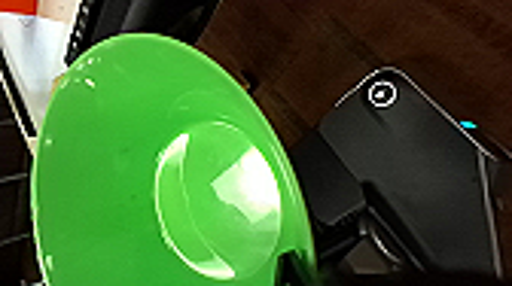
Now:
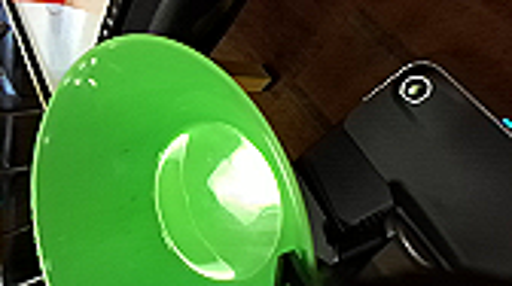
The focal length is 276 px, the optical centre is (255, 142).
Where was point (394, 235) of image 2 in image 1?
[366, 234]
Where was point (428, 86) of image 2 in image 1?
[394, 92]
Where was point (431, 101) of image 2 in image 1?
[396, 106]
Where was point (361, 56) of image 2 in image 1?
[334, 62]
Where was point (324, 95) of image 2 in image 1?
[301, 100]
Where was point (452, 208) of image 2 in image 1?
[419, 205]
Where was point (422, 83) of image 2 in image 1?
[388, 89]
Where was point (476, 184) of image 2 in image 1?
[440, 182]
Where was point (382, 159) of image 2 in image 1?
[354, 161]
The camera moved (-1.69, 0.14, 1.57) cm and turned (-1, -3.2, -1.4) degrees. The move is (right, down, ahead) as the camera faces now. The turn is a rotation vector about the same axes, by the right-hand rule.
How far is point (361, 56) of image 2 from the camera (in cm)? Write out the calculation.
Match in image 1: (334, 62)
Lens distortion: small
With the camera's turn undone = (334, 62) rotated by (1, 3.2, 1.4) degrees = (353, 57)
Disparity in x = 353 − 361 = -8 px, too small to triangulate
Estimated depth ≈ 89.4 cm
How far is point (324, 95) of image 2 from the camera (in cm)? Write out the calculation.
Match in image 1: (301, 100)
Lens distortion: small
With the camera's turn undone = (301, 100) rotated by (1, 3.2, 1.4) degrees = (318, 96)
Disparity in x = 318 − 324 = -6 px, too small to triangulate
Estimated depth ≈ 99.3 cm
